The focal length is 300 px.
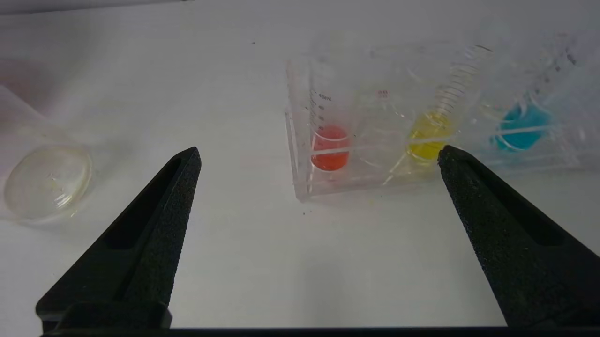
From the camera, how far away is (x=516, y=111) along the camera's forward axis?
0.736 ft

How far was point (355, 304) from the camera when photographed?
0.213 meters

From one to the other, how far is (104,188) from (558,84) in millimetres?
337

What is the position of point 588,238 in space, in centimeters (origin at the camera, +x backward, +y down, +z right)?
(-23.5, 5.6, 22.8)

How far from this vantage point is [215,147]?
0.269 m

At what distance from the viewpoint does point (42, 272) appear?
221mm

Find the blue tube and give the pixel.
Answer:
[521,126]

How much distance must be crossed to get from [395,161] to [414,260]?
0.082m

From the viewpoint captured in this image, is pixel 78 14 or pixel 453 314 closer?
pixel 453 314

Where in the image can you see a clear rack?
[300, 155]

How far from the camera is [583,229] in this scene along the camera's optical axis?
0.237 m

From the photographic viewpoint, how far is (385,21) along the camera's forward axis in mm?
339

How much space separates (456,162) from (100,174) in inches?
10.65

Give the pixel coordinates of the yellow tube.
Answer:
[429,140]

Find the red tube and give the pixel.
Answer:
(330, 147)

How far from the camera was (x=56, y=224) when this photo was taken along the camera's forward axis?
0.237 m

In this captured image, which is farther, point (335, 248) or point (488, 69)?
point (488, 69)

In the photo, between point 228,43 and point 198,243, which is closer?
point 198,243

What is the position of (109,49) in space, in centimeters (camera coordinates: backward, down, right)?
(-31.9, -12.4, -19.9)

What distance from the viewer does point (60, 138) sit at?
0.271 m

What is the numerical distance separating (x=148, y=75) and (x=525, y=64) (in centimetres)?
39.0
